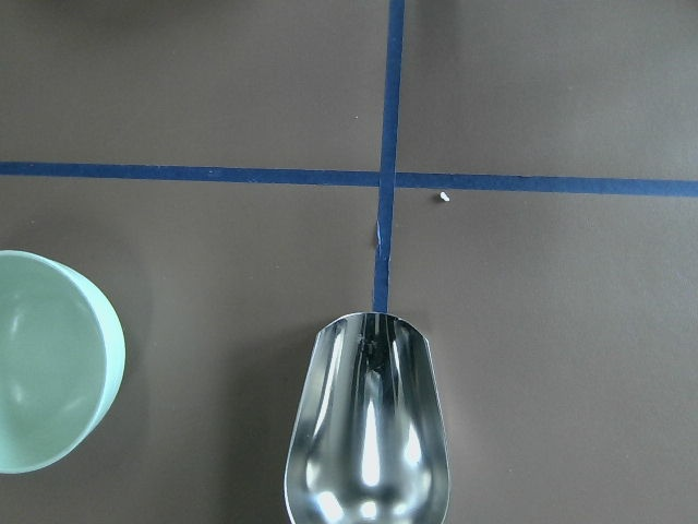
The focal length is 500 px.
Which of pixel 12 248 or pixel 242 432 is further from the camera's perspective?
pixel 12 248

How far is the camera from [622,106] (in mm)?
324

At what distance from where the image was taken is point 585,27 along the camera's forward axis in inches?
12.90

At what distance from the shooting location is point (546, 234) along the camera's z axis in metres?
0.327

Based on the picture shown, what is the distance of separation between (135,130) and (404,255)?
211 millimetres

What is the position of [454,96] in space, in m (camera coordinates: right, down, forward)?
(0.069, -0.109, 0.336)

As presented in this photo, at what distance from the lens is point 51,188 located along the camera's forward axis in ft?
1.204

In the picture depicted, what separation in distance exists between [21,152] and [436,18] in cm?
31.3

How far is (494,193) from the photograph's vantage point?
0.331 meters

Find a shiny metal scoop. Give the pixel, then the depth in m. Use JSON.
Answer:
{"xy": [368, 438], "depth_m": 0.310}

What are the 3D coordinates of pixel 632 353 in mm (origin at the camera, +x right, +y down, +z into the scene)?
(179, 59, 320)

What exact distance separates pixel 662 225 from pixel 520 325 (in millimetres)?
109

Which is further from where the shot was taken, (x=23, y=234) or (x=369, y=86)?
(x=23, y=234)

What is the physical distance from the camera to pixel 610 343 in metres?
0.321

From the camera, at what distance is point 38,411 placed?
35.1cm

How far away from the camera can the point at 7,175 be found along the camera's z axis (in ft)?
1.217

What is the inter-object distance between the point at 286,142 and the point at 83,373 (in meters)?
0.216
